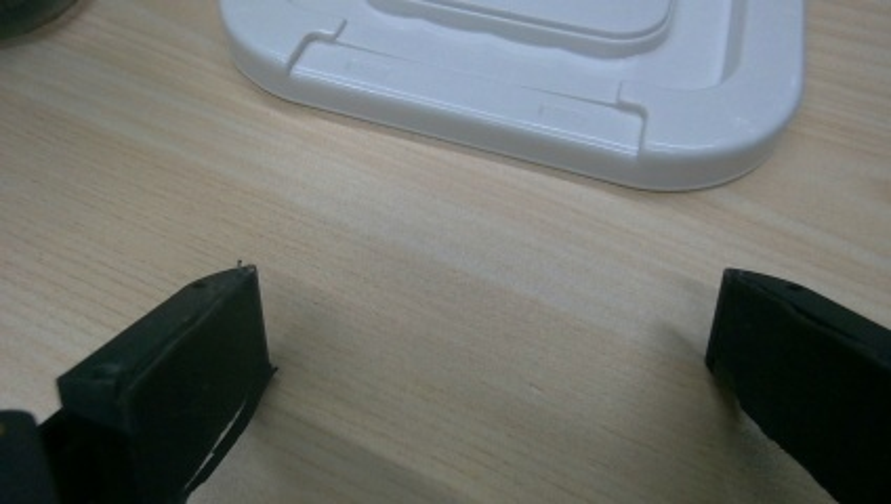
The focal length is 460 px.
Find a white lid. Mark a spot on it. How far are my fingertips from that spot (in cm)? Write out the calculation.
Where the fingertips would meet: pixel (480, 278), depth ≈ 11.2 cm
White lid: pixel (635, 93), depth ≈ 11.5 cm
Forward = object depth − fingertip depth = 11.5 − 11.2 = 0.3 cm
Right of the fingertips ≈ 3.9 cm
Down from the fingertips ≈ -4.7 cm
Total distance = √(forward² + right² + down²) = √(0.3² + 3.9² + (-4.7)²) = 6.1 cm
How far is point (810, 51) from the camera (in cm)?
14.0
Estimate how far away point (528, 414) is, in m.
0.092
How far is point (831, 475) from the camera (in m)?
0.062
